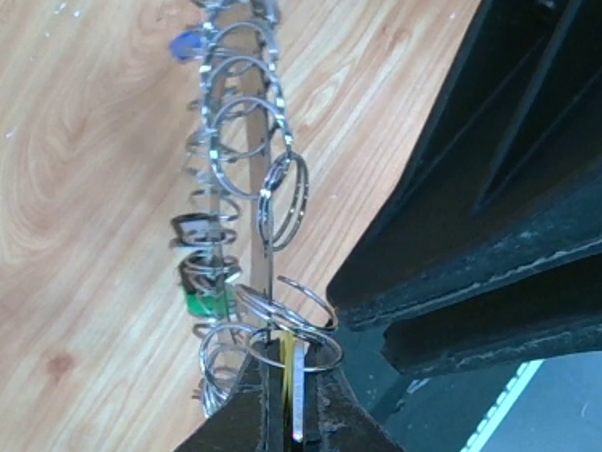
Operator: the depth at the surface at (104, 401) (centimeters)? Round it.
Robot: Around 38 centimeters
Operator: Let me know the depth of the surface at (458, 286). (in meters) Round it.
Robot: Around 0.13 meters
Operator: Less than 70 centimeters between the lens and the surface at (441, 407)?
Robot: Yes
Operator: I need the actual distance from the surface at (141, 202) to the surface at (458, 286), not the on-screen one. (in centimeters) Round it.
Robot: Around 27 centimeters
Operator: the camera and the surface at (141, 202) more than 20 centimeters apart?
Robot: Yes
